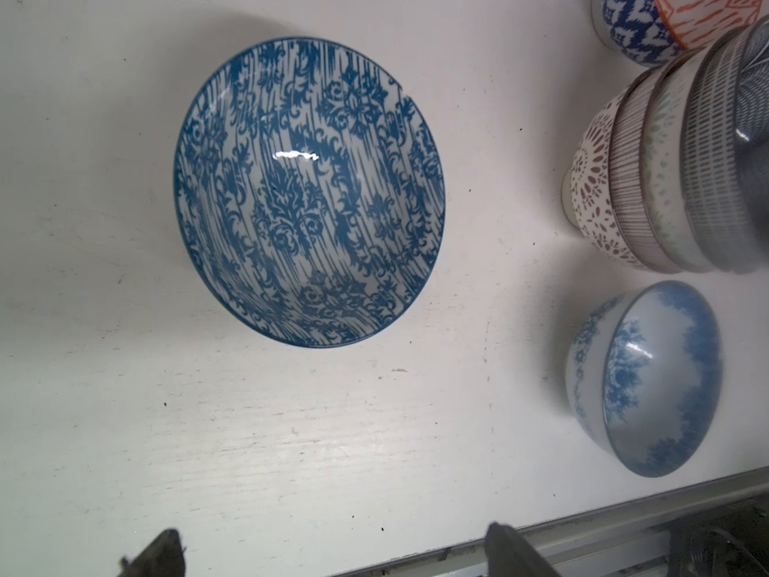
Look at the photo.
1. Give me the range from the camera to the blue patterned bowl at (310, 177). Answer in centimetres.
It's 20.6 centimetres away.
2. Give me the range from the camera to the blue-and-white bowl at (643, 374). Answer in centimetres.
It's 29.8 centimetres away.
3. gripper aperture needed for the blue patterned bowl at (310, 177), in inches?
It's about 4.6 inches across.
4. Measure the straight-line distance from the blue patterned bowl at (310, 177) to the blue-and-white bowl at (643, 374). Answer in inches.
approx 11.2 inches
